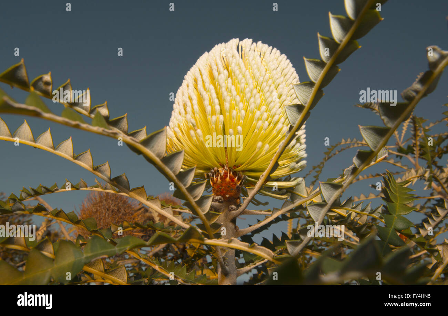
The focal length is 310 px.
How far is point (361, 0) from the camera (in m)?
0.15
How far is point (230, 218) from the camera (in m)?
0.24
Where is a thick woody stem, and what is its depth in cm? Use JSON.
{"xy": [227, 234], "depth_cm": 23.6}
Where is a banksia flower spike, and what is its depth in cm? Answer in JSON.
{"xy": [237, 115], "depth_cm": 23.8}
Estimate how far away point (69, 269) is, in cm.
14.8
